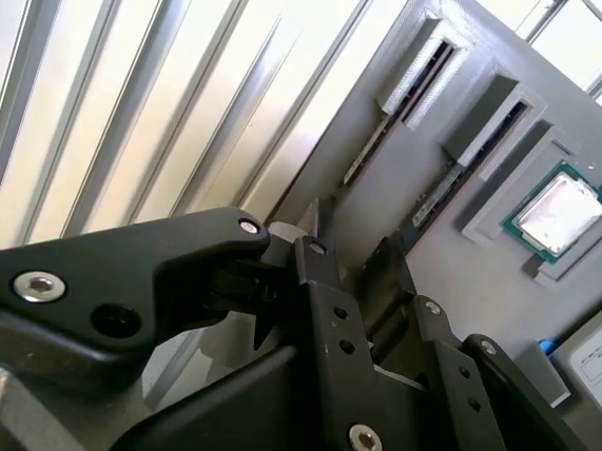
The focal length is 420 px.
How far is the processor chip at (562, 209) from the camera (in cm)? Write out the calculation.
Physical span: about 3.6 cm
Endpoints: (526, 244), (589, 184)
Apparent span = sqrt((589 - 526)^2 + (244 - 184)^2) = 87 px
Depth = focal length * physical span / apparent span = 420 * 3.6 / 87 = 17.4 cm
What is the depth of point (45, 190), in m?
0.194
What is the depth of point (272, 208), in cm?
20.0
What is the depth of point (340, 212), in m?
0.194
